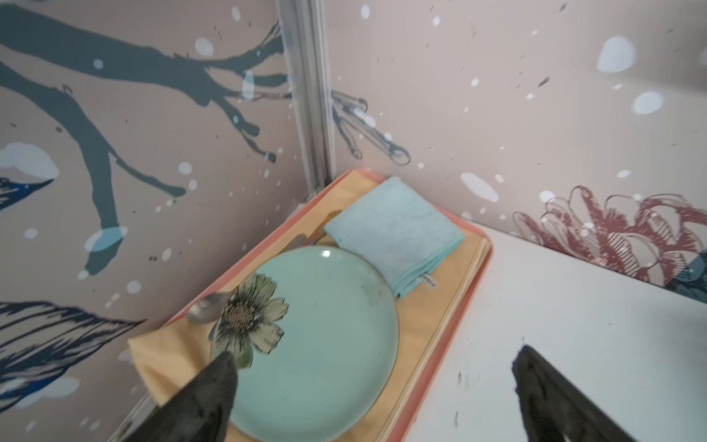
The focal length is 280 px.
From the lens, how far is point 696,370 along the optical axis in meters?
0.291

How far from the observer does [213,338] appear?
310 mm

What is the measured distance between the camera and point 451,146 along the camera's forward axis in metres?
0.395

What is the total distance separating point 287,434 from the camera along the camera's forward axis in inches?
10.16

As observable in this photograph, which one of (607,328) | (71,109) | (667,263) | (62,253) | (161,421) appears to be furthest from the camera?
(667,263)

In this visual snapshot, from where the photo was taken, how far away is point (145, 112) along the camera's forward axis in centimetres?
25.0

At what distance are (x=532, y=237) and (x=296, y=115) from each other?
40.9cm

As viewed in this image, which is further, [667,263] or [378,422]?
[667,263]

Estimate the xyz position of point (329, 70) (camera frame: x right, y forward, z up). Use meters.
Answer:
(-0.034, 0.404, 0.207)

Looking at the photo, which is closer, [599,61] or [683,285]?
[599,61]

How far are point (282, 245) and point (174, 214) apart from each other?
0.134m

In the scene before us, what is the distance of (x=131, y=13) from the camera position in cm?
21.7

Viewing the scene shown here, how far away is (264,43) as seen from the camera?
336 millimetres

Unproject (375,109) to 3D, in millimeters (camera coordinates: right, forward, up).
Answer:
(34, 410, 157)

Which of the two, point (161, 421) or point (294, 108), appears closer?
point (161, 421)

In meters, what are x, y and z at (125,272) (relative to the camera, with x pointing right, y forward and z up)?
(-0.215, 0.282, -0.045)

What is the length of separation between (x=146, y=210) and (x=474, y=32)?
0.382 metres

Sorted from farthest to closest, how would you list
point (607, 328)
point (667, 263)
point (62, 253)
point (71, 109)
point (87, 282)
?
point (667, 263), point (607, 328), point (87, 282), point (62, 253), point (71, 109)

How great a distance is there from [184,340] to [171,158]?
17.6 centimetres

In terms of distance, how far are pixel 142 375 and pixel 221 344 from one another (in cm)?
7.1

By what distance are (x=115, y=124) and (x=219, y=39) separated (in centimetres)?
12.6

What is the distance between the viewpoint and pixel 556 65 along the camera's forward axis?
0.281 metres

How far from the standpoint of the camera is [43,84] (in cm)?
19.1
